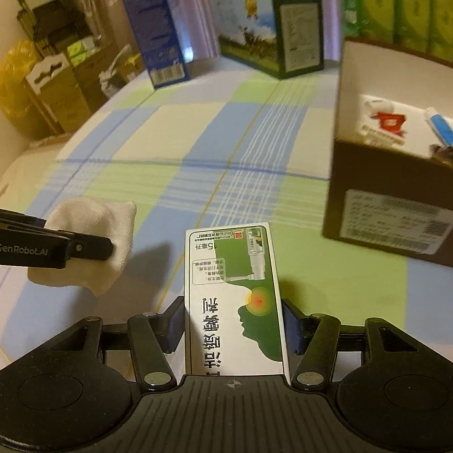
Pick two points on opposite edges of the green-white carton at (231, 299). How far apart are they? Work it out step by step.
True span ≈ 4.9 cm
Edges: (184, 300), (280, 298)
Span in pixels = √((280 - 184)² + (300 - 298)²) = 96 px
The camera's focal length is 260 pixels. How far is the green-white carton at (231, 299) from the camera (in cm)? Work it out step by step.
Distance from the camera = focal length · true span / span in pixels = 260 · 4.9 / 96 = 13.3 cm
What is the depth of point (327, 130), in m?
0.344
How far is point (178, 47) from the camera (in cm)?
44.7
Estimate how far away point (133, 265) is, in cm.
26.9
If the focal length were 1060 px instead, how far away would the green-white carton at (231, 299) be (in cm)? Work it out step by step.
Distance from the camera = focal length · true span / span in pixels = 1060 · 4.9 / 96 = 54.1 cm
